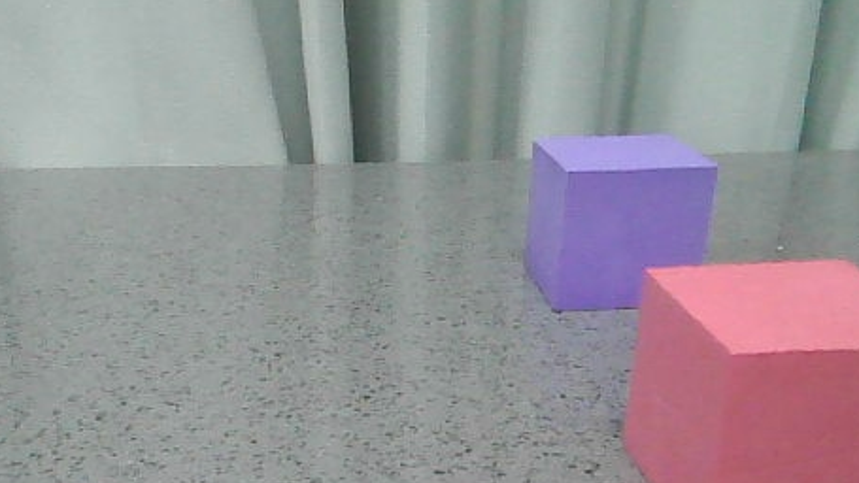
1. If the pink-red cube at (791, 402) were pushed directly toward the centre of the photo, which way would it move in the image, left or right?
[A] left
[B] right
A
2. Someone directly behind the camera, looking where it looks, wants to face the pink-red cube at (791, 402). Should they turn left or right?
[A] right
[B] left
A
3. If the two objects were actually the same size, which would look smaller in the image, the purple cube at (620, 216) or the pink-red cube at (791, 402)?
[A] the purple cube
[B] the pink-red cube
A
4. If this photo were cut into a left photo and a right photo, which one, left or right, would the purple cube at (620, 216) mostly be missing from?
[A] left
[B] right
A
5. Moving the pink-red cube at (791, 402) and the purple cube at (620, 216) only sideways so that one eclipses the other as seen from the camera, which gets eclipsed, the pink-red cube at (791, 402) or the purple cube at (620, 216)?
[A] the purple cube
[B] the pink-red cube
A
